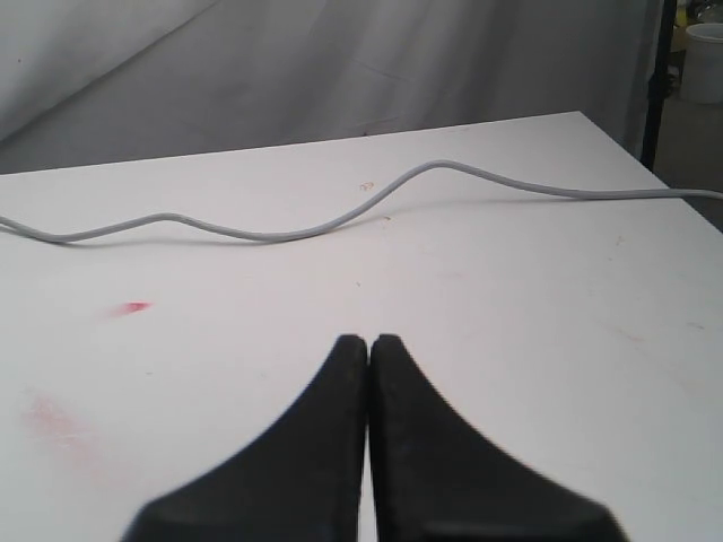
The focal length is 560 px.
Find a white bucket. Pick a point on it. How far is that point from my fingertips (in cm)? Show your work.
Where the fingertips would meet: at (367, 405), depth: about 12.0 cm
White bucket: at (704, 59), depth: about 262.0 cm
Forward = object depth - fingertip depth = 262.0 - 12.0 = 250.0 cm
Right of the fingertips: about 160.3 cm
Down from the fingertips: about -91.8 cm
Straight-line distance = sqrt(forward^2 + right^2 + down^2) = sqrt(250.0^2 + 160.3^2 + (-91.8)^2) = 310.8 cm
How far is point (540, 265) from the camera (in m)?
0.442
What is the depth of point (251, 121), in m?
0.951
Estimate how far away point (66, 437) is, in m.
0.337
